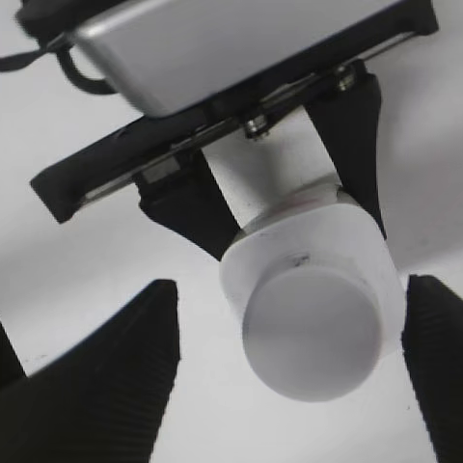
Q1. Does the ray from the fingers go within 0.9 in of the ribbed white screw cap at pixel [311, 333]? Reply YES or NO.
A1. YES

